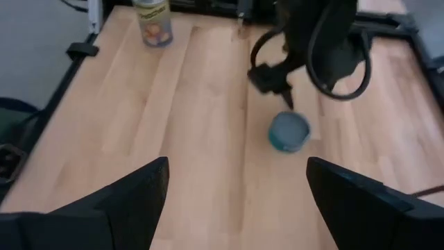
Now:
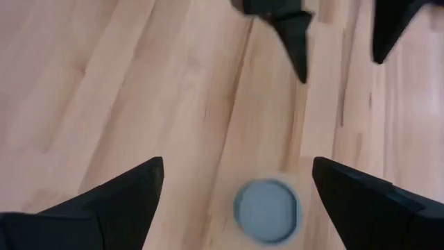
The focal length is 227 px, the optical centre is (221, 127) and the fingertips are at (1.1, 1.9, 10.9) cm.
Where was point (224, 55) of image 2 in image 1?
[234, 83]
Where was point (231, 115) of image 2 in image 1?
[246, 117]
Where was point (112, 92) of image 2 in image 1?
[165, 112]
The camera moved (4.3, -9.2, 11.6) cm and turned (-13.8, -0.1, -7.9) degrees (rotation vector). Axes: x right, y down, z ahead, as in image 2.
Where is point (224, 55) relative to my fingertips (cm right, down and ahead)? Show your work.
Same point in image 1: (234, 83)
Lens distortion: small
Corrected for the turn = (234, 83) rotated by (13.8, 0.1, 7.9) degrees = (246, 25)
Disparity in y = 25 - 55 = -30 px
Pixels from centre = 25 - 127 = -102 px
Depth = (focal length * move down - pixels from centre * move ahead) / disparity = (227 * (-9.2) - (-102) * 11.6) / (-30) = (-2088.4 - (-1183.2)) / (-30) = -905.2 / (-30) = 30.2 cm
Right of the camera = (x - centre x) * depth / focal length = (224 - 221) * 30.2 / 227 = 0.4 cm
Down from the camera = (y - centre y) * depth / focal length = (55 - 127) * 30.2 / 227 = -9.6 cm
From the fingertips = (right, down, depth) - fingertips = (0.4, -9.6, 30.2) - (1.1, 1.9, 10.9) = (-0.7, -11.5, 19.3) cm
If I closed now, would that point be between the fingertips? no
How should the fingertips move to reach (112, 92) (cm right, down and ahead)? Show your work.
Same point in image 1: (165, 112)
Lens distortion: small
Corrected for the turn = (165, 112) rotated by (13.8, 0.1, 7.9) degrees = (169, 47)
Disparity in x = 169 - 112 = 57 px
Pixels from centre = 169 - 221 = -52 px
Depth = (focal length * move right - pixels from centre * move ahead) / disparity = (227 * 4.3 - (-52) * 11.6) / 57 = (976.1 - (-603.2)) / 57 = 1579.3 / 57 = 27.7 cm
Right of the camera = (x - centre x) * depth / focal length = (112 - 221) * 27.7 / 227 = -13.3 cm
Down from the camera = (y - centre y) * depth / focal length = (92 - 127) * 27.7 / 227 = -4.3 cm
From the fingertips = (right, down, depth) - fingertips = (-13.3, -4.3, 27.7) - (1.1, 1.9, 10.9) = (-14.4, -6.2, 16.8) cm
If I closed now, would that point be between the fingertips? no
